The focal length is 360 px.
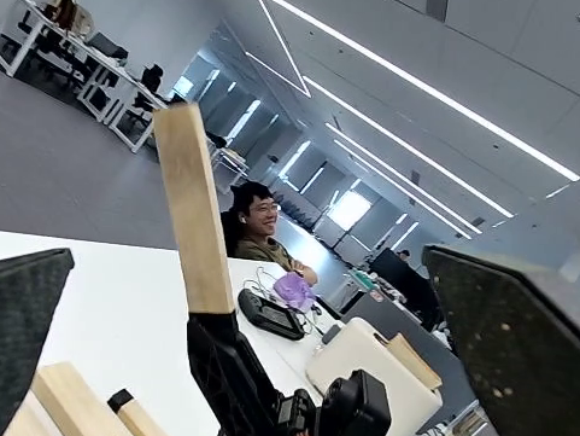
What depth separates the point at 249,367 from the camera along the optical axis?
207 mm

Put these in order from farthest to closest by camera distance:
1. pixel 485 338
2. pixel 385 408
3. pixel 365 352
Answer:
pixel 365 352
pixel 385 408
pixel 485 338

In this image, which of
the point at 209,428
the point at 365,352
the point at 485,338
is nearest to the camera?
the point at 485,338

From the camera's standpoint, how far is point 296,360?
785 millimetres

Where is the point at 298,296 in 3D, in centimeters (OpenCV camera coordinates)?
(2.3, 22.0, 100.7)

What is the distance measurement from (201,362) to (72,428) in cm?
16.7

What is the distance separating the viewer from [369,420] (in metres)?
0.22

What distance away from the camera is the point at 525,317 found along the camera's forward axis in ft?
0.22

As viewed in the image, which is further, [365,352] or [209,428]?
[365,352]

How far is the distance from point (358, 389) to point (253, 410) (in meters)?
0.07

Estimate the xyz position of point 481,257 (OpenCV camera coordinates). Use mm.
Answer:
(41, 9, 81)

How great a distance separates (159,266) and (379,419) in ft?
1.89

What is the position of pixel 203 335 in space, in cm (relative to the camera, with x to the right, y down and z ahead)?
(-5.0, 6.8, 20.4)

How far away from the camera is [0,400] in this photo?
75 millimetres

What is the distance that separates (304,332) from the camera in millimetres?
917

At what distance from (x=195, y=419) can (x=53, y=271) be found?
0.39 m

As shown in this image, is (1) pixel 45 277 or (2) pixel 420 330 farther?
(2) pixel 420 330

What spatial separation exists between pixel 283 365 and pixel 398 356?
0.25 meters

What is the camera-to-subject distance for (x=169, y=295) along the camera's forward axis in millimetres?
619

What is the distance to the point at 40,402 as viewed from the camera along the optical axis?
289mm

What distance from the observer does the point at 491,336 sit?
0.254ft

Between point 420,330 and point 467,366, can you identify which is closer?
point 467,366

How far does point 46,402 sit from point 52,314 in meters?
0.27
